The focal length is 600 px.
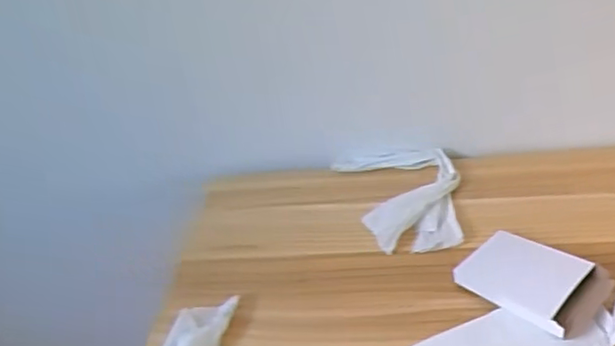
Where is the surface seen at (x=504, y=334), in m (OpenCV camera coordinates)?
(0.190, 0.156, 0.542)

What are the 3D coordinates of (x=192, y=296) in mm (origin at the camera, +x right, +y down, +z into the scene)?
(-124, 141, 703)

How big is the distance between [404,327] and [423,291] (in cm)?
4.7

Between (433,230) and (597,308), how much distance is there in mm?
219

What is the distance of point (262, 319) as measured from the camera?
2.164 feet

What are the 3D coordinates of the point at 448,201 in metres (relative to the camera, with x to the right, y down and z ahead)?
(0.177, 0.035, 0.733)

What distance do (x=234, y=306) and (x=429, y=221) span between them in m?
0.244

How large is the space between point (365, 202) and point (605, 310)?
1.103 ft

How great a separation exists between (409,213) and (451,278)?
0.105 meters

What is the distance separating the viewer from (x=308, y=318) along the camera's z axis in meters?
0.651

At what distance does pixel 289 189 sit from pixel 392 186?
5.39 inches

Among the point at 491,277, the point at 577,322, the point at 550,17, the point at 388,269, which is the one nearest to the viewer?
the point at 577,322

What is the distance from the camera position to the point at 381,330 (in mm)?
621

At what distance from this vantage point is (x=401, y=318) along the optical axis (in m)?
0.624

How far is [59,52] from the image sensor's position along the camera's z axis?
148.3cm

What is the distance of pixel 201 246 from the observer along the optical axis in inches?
29.40

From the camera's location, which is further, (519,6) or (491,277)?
(519,6)

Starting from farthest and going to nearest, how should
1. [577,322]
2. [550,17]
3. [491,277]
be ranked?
[550,17] > [491,277] > [577,322]

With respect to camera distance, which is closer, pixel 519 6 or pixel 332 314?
pixel 332 314

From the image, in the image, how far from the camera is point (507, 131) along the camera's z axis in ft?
2.702

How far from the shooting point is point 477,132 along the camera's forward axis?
0.834 m

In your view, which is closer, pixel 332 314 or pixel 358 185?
pixel 332 314

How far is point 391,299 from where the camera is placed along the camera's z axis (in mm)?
643
